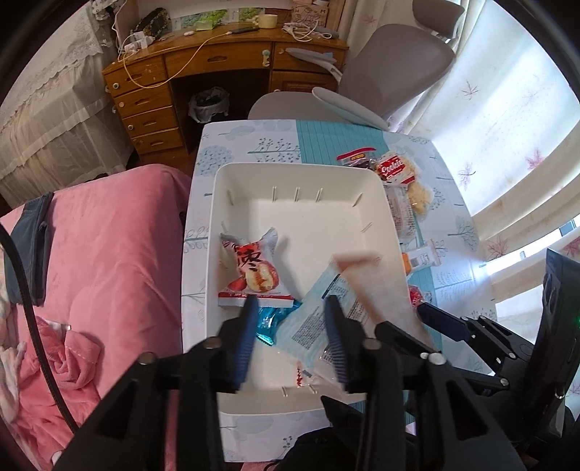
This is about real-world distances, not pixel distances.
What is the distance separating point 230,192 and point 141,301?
336mm

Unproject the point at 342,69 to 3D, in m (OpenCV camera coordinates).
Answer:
(0.251, -0.837, 0.793)

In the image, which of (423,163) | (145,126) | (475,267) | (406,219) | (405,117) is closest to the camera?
(406,219)

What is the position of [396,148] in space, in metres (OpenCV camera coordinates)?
(0.282, -0.257, 0.498)

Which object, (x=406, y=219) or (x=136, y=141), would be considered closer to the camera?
(x=406, y=219)

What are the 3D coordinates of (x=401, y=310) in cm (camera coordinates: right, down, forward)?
(9.1, 5.2, 15.9)

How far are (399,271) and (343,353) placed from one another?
0.230 metres

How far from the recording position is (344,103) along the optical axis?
450 mm

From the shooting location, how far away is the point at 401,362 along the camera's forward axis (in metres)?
0.071

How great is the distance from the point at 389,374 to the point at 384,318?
0.093 metres

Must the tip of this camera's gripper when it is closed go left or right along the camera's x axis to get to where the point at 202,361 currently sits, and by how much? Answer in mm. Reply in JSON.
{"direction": "left", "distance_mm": 32}

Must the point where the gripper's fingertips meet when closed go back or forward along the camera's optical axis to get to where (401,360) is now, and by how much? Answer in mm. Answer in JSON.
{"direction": "back", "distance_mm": 54}

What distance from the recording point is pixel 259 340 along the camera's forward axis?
0.923 ft

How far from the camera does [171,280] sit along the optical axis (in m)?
0.532

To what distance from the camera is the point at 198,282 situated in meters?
0.320

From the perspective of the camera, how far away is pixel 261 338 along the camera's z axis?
281 millimetres

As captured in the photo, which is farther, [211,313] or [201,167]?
[201,167]

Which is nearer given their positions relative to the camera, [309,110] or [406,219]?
[406,219]

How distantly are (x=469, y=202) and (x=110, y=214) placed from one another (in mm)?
985

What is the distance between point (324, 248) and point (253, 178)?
160mm

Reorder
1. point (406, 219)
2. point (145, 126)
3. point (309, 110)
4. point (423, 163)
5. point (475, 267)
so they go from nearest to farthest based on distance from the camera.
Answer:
point (406, 219)
point (475, 267)
point (423, 163)
point (309, 110)
point (145, 126)

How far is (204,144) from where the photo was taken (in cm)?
42.5

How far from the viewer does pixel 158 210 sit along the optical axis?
51.8cm

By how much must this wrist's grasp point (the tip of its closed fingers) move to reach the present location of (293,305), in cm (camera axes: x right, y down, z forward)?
(0.6, 4.6, 16.9)

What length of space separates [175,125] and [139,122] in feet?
0.735

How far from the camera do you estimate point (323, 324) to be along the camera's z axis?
0.884 feet

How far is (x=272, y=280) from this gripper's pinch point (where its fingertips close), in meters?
0.146
